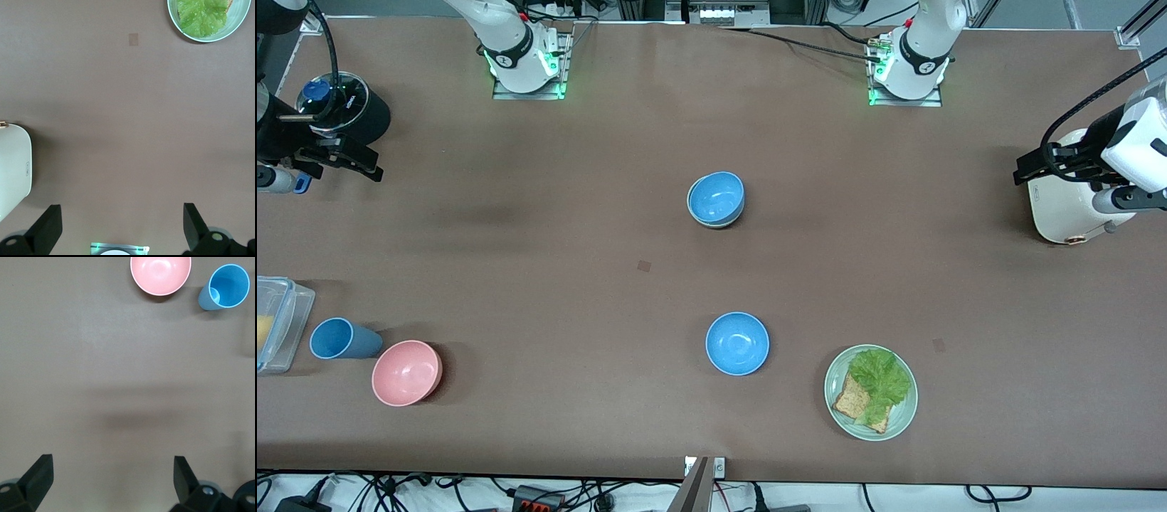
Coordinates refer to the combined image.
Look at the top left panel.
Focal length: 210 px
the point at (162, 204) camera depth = 63.8 centimetres.
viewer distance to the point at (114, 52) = 53.5 centimetres.
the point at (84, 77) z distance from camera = 55.4 centimetres.
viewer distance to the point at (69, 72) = 55.2 centimetres.
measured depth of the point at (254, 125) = 56.5 centimetres.
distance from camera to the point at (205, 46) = 52.1 centimetres.
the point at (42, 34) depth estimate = 53.2 centimetres.
